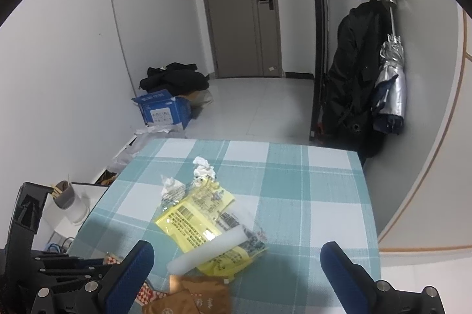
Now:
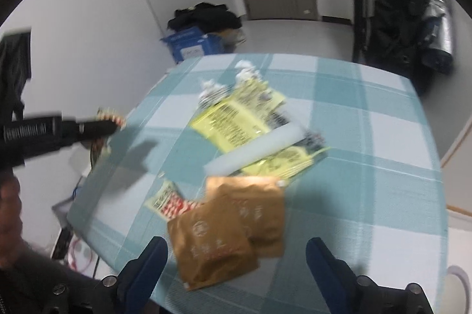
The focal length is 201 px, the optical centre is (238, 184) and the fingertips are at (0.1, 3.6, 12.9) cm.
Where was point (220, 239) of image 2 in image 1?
out of view
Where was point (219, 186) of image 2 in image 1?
[180, 282]
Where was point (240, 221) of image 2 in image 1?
[197, 308]
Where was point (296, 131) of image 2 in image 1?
[240, 234]
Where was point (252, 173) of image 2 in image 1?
[204, 272]
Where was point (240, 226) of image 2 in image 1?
[197, 312]
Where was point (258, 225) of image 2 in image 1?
[210, 312]
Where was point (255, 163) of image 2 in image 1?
[206, 262]
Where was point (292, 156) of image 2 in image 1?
[236, 257]
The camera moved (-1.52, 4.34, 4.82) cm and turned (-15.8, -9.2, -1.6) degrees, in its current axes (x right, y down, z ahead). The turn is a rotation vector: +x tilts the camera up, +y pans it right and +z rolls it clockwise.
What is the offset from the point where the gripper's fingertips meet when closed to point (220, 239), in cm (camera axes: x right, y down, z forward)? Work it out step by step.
Match in image 1: out of view, so can't triangulate
Estimated depth ≈ 14.4 cm
Right of the camera ≈ -1.3 cm
Down from the camera ≈ 4.1 cm
Offset = (right, down, depth) - fingertips = (-1.3, 4.1, 14.4) - (0.1, 3.6, 12.9) = (-1.4, 0.5, 1.5) cm
Between the fingers? maybe
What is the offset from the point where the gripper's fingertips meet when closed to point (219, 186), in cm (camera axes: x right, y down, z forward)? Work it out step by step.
Match in image 1: (180, 282)
Lens distortion: too large to triangulate
Estimated depth ≈ 15.9 cm
Right of the camera = (x - centre x) * depth / focal length = (219 - 238) * 15.9 / 201 = -1.5 cm
Down from the camera = (y - centre y) * depth / focal length = (186 - 184) * 15.9 / 201 = 0.2 cm
Offset = (right, down, depth) - fingertips = (-1.5, 0.2, 15.9) - (0.1, 3.6, 12.9) = (-1.6, -3.4, 3.0) cm
Between the fingers? no
